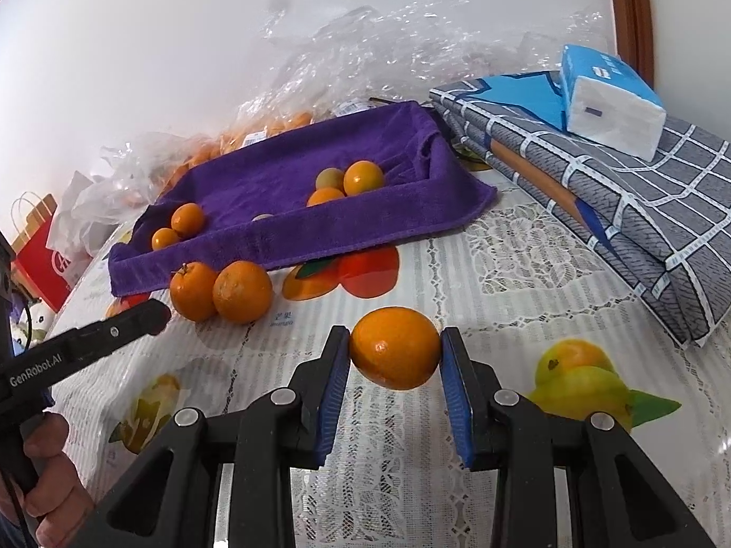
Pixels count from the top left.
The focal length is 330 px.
Is a gripper opening of 2 cm wide enough to fit around the small orange at (395, 345)?
No.

If the robot picked up the small orange at (395, 345), which way would it have to carry it in the image to reach the purple towel at (428, 193), down or up?
Up.

Against the purple towel at (428, 193), is the small orange at (395, 345) farther from or nearer to the camera? Reply farther or closer.
Closer.

